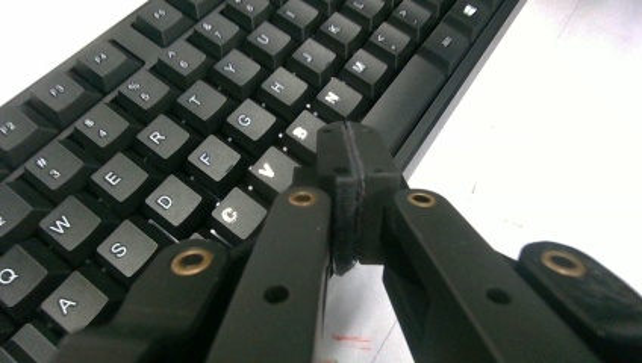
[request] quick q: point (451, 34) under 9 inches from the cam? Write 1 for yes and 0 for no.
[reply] 1
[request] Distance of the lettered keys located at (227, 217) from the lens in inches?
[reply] 4.1 inches
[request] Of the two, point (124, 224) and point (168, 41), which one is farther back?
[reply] point (168, 41)
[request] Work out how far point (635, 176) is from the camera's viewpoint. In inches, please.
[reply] 5.7 inches
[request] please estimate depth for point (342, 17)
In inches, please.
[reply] 5.5 inches
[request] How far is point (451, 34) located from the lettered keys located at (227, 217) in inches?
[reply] 4.8 inches
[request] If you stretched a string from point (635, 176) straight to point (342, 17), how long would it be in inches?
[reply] 5.7 inches
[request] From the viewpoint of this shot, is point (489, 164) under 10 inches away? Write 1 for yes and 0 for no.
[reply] 1
